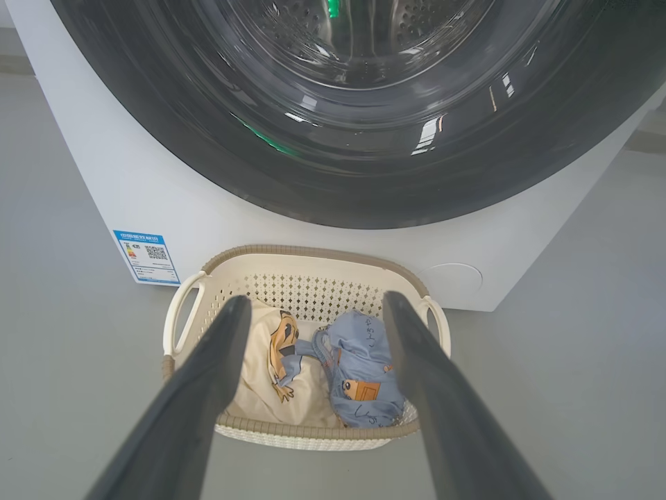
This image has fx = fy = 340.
Prompt: Give me the depth of the washing machine door seen at (x=368, y=181). I need it in cm.
Response: Roughly 34.8 centimetres

Prompt: Find the distance between point (x=125, y=298) and the camera. I need it in cm.
Response: Roughly 52.1 centimetres

Prompt: In this picture, how far from the camera is the basket seen at (x=313, y=252)? I need it in cm.
Response: Roughly 45.7 centimetres

Prompt: Where along the depth axis is the blue label sticker seen at (x=147, y=256), counting from the camera? I need it in cm.
Response: Roughly 47.9 centimetres

Prompt: Tell me the distance between the camera and point (x=581, y=133). I need it in cm.
Response: Roughly 29.0 centimetres

Prompt: Is point (x=116, y=193) more than 68 centimetres from where the picture was taken?
Response: No

Prompt: What is the direct line distance between the blue label sticker seen at (x=147, y=256) and point (x=609, y=103)? I need it in cm.
Response: Roughly 54.7 centimetres

